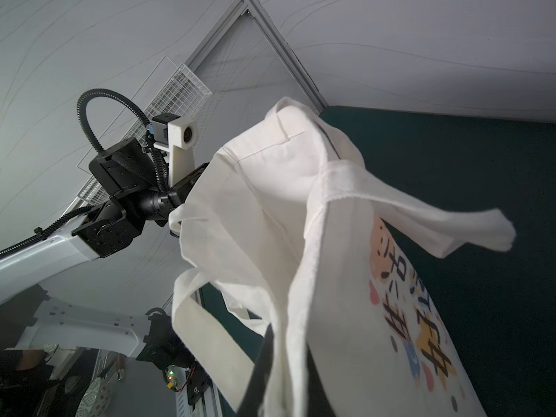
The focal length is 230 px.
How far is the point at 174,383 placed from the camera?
0.555 metres

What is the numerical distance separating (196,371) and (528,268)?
631mm

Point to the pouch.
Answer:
(408, 307)

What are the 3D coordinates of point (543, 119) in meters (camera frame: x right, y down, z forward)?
(0.420, -0.132, 0.370)

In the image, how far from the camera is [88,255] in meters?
0.345

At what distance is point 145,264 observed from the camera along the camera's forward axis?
0.791 meters

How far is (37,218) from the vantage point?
62.6cm

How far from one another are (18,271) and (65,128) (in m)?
0.402

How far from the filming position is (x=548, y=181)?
325 mm

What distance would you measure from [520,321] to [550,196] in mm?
165

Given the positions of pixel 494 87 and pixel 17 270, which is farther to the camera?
pixel 494 87

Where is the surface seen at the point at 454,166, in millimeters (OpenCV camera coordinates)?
(317, -71, 423)

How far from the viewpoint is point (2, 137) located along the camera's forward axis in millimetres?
543

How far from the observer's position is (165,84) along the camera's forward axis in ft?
2.026

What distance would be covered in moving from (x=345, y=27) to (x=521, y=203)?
1.445 ft

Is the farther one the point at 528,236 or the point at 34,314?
the point at 34,314

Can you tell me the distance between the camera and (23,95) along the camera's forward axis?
1.746 feet

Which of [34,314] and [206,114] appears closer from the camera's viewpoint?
[34,314]
